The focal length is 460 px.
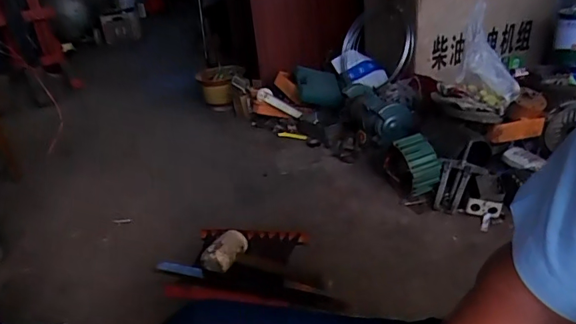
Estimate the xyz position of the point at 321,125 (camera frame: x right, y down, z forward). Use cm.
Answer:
(13.0, -14.0, 176.9)

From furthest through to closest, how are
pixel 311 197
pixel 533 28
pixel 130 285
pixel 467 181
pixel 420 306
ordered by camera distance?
pixel 533 28 > pixel 311 197 > pixel 467 181 > pixel 130 285 > pixel 420 306

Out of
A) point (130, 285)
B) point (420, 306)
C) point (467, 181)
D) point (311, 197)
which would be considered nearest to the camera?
point (420, 306)

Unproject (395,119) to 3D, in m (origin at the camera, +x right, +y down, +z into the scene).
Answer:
(0.361, -0.143, 1.547)

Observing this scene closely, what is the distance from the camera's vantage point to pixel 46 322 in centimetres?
120.5

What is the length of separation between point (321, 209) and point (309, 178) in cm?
17.2

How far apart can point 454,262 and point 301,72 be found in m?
0.933

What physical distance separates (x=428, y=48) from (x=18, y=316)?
1.460 m

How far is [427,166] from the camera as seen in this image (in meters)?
1.330

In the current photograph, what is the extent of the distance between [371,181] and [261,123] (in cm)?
66.8

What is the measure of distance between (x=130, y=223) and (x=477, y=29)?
1.255m

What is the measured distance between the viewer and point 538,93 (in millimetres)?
1375

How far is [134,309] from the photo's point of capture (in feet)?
3.855

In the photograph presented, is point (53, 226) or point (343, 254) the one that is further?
point (53, 226)

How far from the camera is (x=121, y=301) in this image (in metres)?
1.177

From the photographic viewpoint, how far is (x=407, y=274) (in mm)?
1142

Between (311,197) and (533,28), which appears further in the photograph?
(533,28)

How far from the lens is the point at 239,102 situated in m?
2.058

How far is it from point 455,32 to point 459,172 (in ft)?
1.746

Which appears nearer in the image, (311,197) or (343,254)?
(343,254)

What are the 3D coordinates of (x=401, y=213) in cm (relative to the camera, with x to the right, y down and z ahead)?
(33.8, 15.4, 136.3)

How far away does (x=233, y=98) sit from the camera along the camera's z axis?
214.2 cm

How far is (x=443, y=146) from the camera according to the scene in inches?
52.57
